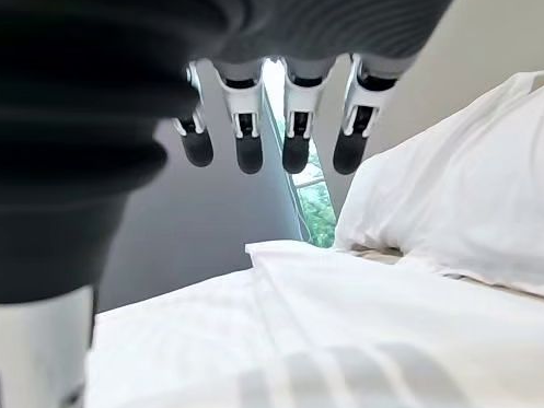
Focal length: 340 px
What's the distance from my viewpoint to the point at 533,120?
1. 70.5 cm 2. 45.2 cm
2.
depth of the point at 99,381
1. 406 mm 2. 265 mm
1.
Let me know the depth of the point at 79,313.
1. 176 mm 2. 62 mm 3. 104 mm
2.
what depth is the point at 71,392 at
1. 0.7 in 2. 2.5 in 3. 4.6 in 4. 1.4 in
2.
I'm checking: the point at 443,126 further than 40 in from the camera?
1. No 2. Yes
1.
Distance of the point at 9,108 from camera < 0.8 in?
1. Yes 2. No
2.
